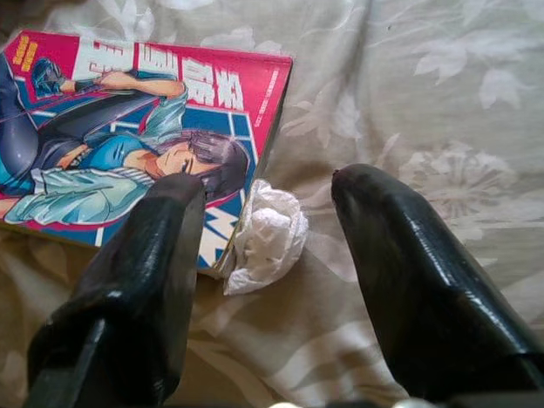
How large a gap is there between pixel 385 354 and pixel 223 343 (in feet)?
0.316

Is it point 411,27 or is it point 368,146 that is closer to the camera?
point 368,146

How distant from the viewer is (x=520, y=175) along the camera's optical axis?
0.179 metres

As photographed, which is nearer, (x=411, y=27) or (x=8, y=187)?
(x=8, y=187)

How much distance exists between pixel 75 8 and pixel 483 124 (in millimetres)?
304

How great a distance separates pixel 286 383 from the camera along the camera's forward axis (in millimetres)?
163

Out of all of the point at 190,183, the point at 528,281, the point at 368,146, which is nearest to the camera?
the point at 190,183

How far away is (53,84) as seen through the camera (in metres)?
0.226

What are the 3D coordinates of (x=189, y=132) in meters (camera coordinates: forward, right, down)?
(0.197, -0.046, -0.040)

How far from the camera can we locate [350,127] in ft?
0.655

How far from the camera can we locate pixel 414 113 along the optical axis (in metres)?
0.202

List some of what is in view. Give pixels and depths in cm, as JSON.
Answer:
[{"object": "crumpled white tissue", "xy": [265, 234], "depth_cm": 16.2}]

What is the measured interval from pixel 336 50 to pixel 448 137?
0.297 feet

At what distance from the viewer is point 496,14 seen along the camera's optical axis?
23.3cm

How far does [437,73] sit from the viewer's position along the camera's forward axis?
214 millimetres

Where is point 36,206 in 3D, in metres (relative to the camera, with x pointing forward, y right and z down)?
(0.177, -0.120, 0.001)

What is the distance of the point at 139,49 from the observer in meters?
0.239

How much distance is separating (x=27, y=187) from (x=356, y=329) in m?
0.182
